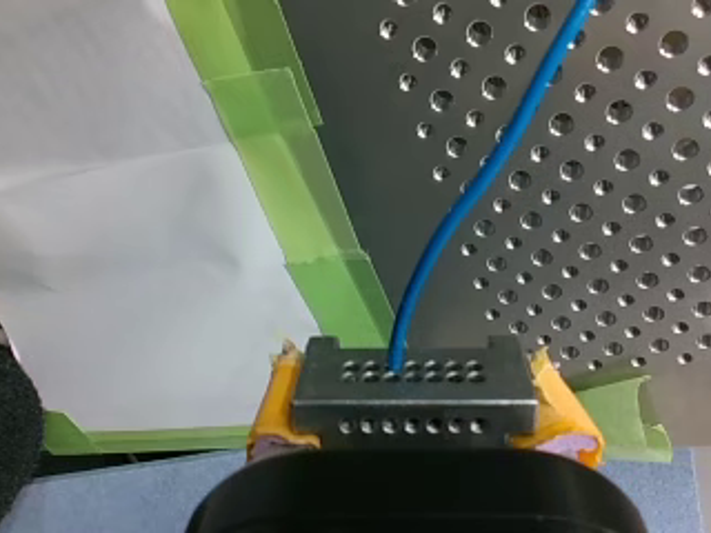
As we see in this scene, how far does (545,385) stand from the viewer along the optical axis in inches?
4.56

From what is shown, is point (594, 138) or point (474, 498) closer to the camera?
point (474, 498)

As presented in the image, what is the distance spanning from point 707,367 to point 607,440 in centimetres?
6.7

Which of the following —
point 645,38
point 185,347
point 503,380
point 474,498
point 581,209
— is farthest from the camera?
point 185,347

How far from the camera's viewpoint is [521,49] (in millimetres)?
233

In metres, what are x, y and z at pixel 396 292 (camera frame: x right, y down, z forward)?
(0.020, 0.012, 0.324)

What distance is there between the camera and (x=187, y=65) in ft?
0.904

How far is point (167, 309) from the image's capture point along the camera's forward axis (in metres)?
0.385

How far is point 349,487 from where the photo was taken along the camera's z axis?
8.3 centimetres

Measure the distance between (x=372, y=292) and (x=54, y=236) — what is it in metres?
0.180

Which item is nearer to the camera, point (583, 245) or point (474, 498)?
point (474, 498)

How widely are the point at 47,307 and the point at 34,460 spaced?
0.432 ft

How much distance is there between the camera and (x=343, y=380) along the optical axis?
112 mm

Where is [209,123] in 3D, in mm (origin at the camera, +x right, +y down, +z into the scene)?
(-61, -61, 290)

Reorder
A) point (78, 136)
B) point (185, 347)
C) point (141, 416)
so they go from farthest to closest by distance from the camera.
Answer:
point (141, 416) → point (185, 347) → point (78, 136)

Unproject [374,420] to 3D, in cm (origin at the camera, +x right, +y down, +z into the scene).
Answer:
(0.3, 2.5, 10.6)

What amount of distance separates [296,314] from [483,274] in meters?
0.106

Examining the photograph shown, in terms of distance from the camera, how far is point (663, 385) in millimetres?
320

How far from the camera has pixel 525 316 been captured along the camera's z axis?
1.025 feet

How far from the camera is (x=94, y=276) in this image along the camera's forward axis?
1.270 feet

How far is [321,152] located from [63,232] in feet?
0.556

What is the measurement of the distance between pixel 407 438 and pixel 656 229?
199 mm

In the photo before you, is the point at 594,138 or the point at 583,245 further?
the point at 583,245
